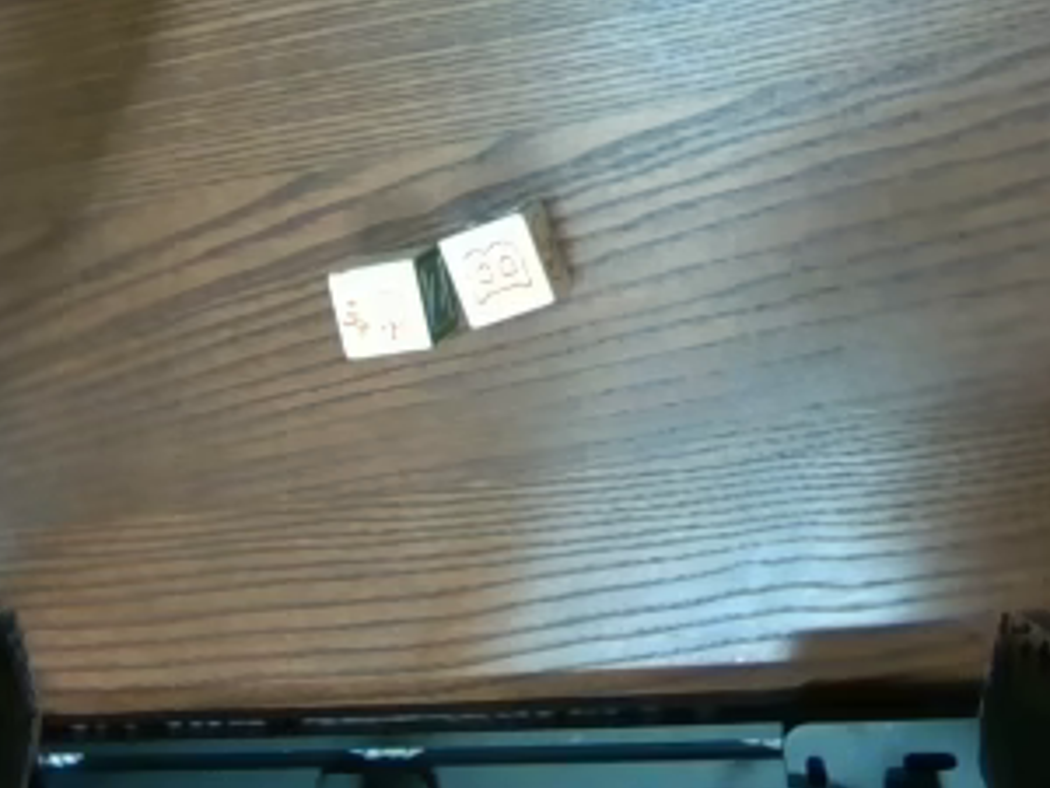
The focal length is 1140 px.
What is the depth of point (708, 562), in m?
0.391
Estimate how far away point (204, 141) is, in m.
0.408
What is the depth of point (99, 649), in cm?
46.8
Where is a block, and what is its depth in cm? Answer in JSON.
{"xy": [505, 271], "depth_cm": 35.7}
